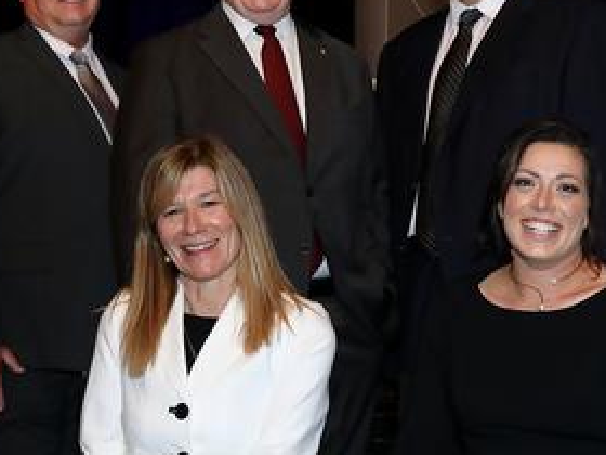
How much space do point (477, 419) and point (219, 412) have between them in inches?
20.5

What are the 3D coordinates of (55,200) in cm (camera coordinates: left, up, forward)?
(62, 7, 397)

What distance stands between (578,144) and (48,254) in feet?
4.73

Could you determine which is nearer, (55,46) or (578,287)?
(578,287)

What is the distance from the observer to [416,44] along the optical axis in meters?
3.99

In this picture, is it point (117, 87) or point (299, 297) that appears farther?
point (117, 87)

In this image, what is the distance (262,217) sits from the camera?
10.5 ft

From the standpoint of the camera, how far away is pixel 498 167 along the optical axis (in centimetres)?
326

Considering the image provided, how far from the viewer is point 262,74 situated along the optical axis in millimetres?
3817

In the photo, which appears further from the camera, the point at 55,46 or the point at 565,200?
the point at 55,46

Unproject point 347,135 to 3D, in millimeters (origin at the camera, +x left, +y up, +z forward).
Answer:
(-108, 223, 3797)

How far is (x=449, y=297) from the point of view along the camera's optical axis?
3.26 metres

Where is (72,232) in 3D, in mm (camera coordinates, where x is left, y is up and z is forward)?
(578, -14, 3980)

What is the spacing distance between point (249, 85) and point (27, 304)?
806mm

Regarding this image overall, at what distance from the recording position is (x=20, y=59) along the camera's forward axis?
158 inches

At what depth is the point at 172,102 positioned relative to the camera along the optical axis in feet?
12.3

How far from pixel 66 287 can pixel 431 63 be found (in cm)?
108

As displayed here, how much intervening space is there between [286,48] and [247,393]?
110 centimetres

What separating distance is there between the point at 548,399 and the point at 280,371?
538 mm

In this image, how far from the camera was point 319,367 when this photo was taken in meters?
3.16

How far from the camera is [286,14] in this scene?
3920mm
